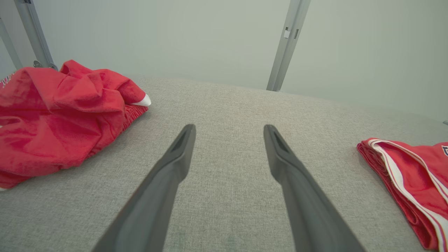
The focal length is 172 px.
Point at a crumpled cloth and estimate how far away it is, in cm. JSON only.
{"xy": [59, 115], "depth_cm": 16.9}
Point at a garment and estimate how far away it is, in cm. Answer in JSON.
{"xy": [413, 178], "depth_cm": 21.9}
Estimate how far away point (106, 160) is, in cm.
21.0
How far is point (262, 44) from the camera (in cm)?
68.0
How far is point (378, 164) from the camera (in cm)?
24.1
